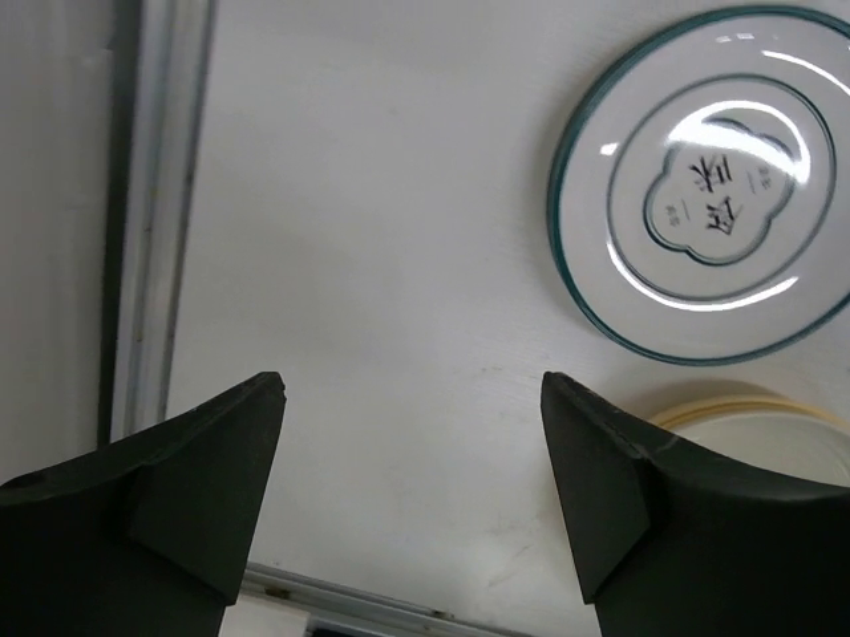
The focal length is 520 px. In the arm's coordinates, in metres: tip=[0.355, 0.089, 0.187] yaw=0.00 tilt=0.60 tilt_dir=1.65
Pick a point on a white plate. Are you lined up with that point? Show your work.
White plate: pixel (700, 199)
Going straight down, the gripper lands at: (435, 270)
Gap right in the image ≈ 0.144 m
Gap up in the image ≈ 0.042 m
Image right, in the arm's axes = (cos(yaw), sin(yaw)) = (cos(0.00), sin(0.00)) = (1.000, 0.000)
Image up, in the arm's axes = (-sin(yaw), cos(yaw)) = (0.000, 1.000)
Move = gap right · image right + gap up · image up = 0.144 · (1.000, 0.000) + 0.042 · (0.000, 1.000) = (0.144, 0.042) m
New position = tip + move = (0.355, 0.089) + (0.144, 0.042) = (0.499, 0.131) m
Distance to move = √(0.144² + 0.042²) = 0.150 m
Lined up (within 0.02 m)? 0.150 ≥ 0.02, so no
